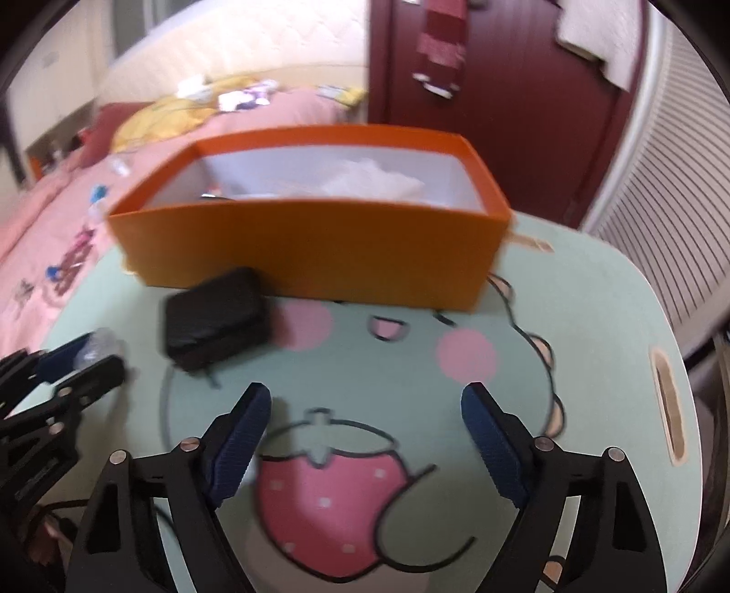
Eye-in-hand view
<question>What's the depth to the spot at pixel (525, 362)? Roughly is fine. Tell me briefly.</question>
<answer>Depth: 0.14 meters.</answer>
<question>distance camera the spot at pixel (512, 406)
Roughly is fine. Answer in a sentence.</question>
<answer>It's roughly 0.12 meters from the lens.</answer>
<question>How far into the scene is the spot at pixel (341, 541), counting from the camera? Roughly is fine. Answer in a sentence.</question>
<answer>I'd say 0.08 meters.</answer>
